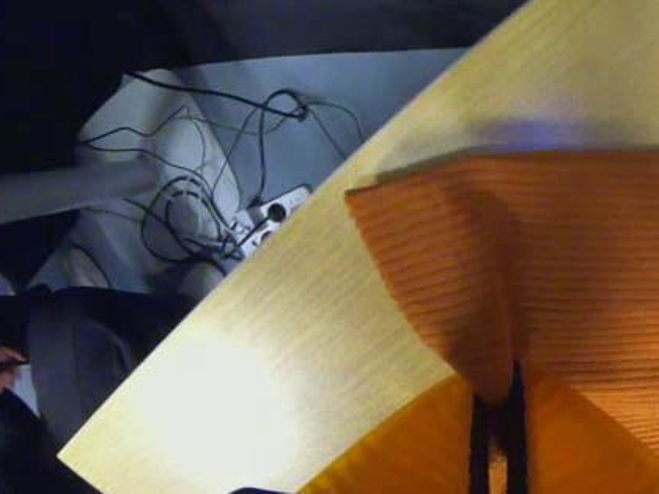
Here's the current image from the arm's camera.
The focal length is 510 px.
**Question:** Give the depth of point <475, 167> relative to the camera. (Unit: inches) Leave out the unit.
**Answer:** 4.9

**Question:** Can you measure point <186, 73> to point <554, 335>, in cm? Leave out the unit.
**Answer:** 90.8

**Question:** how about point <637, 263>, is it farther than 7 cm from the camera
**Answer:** Yes

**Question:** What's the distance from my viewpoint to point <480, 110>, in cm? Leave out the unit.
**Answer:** 12.6

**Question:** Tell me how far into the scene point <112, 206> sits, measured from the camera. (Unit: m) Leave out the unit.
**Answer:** 0.938

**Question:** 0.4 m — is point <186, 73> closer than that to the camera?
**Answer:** No

